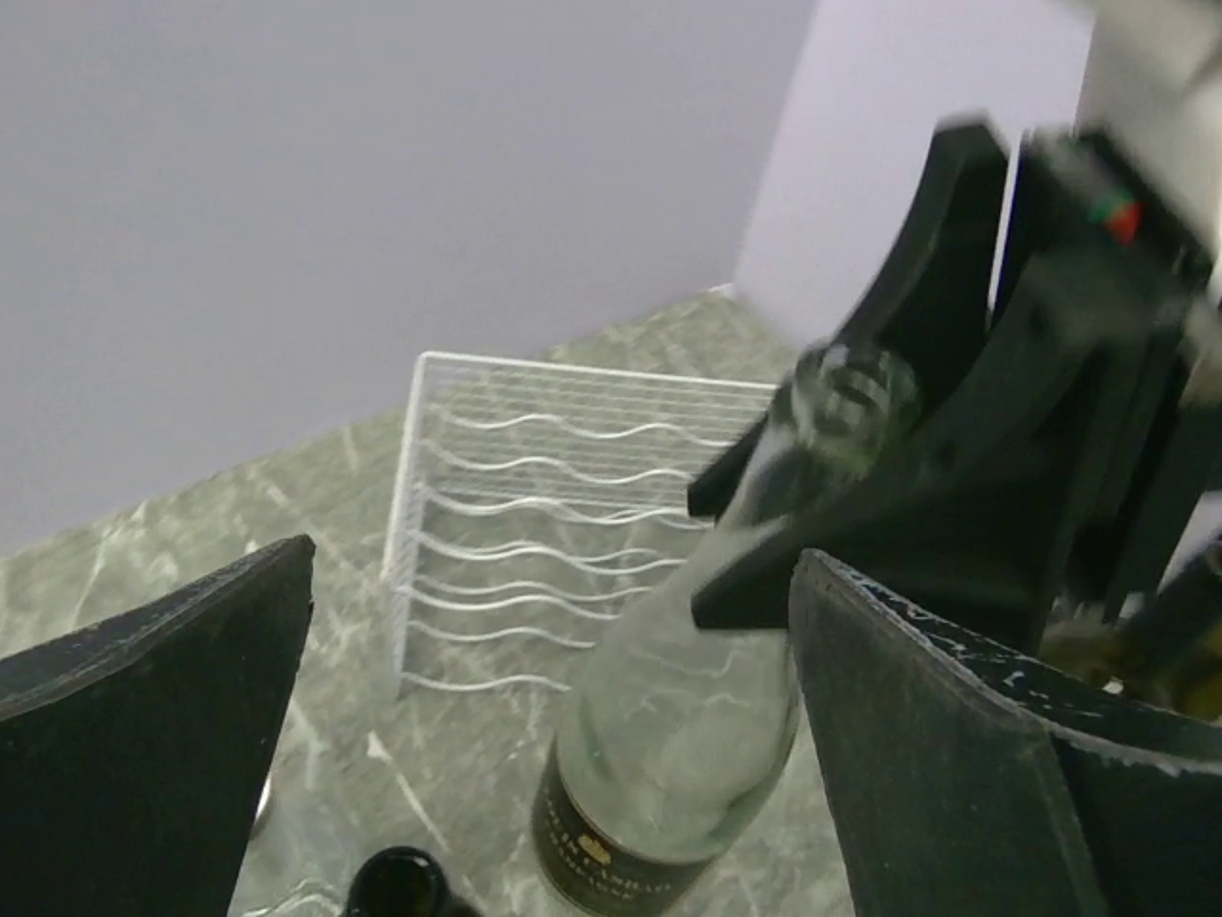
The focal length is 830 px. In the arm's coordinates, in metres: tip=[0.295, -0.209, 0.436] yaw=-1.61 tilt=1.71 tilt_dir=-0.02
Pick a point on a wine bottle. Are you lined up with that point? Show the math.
Wine bottle: at (673, 736)
Spot straight below the gripper: below the image
Offset right in the image ≈ 0.051 m
Offset up in the image ≈ 0.034 m
Image right, in the arm's axes = (cos(yaw), sin(yaw)) = (cos(-1.61), sin(-1.61)) = (-0.039, -0.999)
Image up, in the arm's axes = (-sin(yaw), cos(yaw)) = (0.999, -0.039)
Move = offset right * image right + offset up * image up = 0.051 * (-0.039, -0.999) + 0.034 * (0.999, -0.039) = (0.032, -0.052) m
New position = tip + move = (0.295, -0.209) + (0.032, -0.052) = (0.327, -0.261) m
Distance to move = sqrt(0.032^2 + (-0.052)^2) = 0.061 m
Lined up (within 0.02 m)? 0.061 >= 0.02, so no
